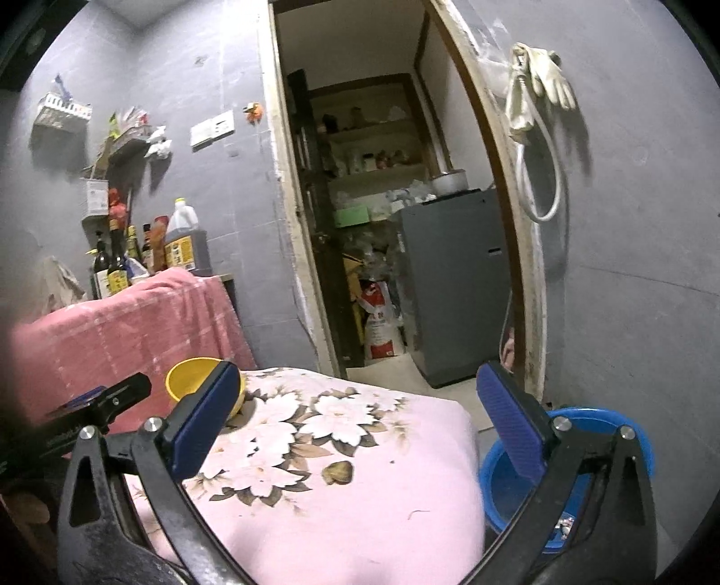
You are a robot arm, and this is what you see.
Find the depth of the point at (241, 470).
11.0 inches from the camera.
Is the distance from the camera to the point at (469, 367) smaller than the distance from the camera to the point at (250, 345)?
nope
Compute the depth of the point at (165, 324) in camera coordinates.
About 17.9 inches from the camera.
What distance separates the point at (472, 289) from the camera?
Maybe 44.6 inches.
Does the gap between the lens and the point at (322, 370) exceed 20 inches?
yep
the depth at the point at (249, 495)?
The point at (249, 495) sits about 9.3 inches away.
